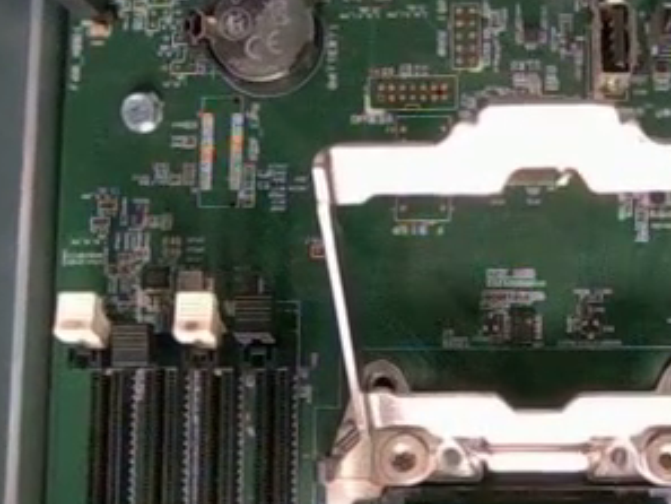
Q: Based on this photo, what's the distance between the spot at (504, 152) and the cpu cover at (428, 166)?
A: 1.1 cm.
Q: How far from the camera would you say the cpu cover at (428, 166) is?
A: 12.1 cm.
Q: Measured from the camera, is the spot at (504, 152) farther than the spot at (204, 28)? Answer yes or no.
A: No.
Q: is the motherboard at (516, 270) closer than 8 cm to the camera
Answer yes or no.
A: No.
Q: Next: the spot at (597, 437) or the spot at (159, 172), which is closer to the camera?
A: The spot at (597, 437).
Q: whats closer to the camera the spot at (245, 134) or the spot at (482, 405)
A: The spot at (482, 405).
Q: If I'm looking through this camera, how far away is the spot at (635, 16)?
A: 16.3 cm.
